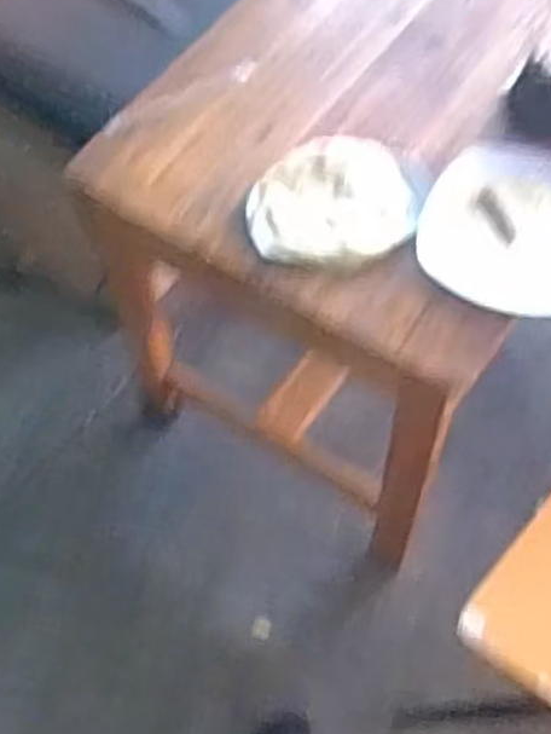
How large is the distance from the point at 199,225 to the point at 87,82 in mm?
681

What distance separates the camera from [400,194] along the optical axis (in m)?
1.164

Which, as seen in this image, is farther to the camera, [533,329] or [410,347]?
[533,329]

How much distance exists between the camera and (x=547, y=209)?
113.8 cm

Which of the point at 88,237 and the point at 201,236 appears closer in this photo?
the point at 201,236

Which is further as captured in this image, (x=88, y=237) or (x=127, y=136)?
(x=88, y=237)

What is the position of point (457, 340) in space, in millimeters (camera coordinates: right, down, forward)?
(210, -29, 1059)

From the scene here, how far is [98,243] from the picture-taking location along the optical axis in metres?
1.766

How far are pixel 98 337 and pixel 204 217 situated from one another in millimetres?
651

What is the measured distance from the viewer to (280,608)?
1494 mm

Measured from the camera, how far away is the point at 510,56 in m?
1.311

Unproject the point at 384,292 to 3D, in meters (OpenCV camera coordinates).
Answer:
(0.129, -0.087, 1.093)

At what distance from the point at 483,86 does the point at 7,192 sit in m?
0.956

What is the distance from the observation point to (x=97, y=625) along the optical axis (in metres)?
1.476

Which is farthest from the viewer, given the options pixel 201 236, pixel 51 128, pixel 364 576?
pixel 51 128

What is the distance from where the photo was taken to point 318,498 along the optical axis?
1572mm

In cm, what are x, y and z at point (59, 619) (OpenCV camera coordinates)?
(-36.1, 42.2, 149.6)

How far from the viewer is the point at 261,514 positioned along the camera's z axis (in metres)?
1.565

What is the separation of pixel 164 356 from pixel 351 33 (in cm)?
57.8

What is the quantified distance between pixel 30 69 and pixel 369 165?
0.807 meters

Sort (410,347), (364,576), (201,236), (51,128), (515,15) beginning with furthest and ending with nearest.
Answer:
(51,128), (364,576), (515,15), (201,236), (410,347)

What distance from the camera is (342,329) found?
3.515 ft

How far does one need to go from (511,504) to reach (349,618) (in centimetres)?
35.7
